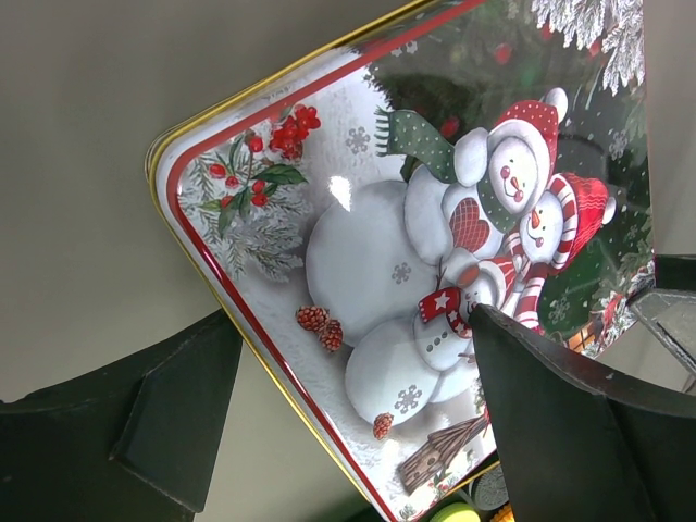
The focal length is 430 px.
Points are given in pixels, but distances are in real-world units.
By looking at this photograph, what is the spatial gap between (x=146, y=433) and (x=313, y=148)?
73 mm

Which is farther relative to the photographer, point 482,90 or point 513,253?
point 513,253

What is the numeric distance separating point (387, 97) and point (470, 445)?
0.131 metres

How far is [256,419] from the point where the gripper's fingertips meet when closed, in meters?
0.081

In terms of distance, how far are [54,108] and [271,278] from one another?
0.285 ft

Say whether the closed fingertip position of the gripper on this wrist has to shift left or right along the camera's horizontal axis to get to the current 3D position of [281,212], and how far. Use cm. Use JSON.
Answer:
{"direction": "left", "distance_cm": 1.9}

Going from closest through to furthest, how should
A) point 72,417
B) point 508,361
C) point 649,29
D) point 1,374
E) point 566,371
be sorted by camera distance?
point 72,417 < point 566,371 < point 508,361 < point 1,374 < point 649,29

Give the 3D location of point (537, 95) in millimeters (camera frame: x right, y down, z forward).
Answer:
(57, -51, 130)

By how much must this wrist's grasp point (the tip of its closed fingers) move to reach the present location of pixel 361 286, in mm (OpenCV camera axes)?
(1, -12, -28)

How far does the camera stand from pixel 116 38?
12.8cm

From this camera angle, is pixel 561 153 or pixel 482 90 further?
pixel 561 153

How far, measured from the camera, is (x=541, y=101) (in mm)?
132

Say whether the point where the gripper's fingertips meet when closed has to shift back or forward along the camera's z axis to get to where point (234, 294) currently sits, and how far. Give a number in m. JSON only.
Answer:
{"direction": "back", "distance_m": 0.042}

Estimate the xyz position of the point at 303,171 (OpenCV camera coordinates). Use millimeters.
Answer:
(-12, -22, 106)

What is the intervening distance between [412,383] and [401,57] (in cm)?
9.7

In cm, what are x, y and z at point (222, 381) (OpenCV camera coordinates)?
(-3.9, 3.6, 12.7)

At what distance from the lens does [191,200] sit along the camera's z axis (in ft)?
0.317

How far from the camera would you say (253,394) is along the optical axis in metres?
0.187

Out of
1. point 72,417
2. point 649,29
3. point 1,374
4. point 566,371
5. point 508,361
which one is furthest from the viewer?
point 649,29

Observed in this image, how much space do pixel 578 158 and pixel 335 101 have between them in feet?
0.307

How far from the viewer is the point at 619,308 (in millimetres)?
187

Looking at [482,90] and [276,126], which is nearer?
[276,126]

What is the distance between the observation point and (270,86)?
0.101m

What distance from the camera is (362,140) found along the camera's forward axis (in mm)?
109

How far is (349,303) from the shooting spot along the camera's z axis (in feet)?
0.397

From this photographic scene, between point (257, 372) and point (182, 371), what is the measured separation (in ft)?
0.288

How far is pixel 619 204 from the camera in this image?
0.165m
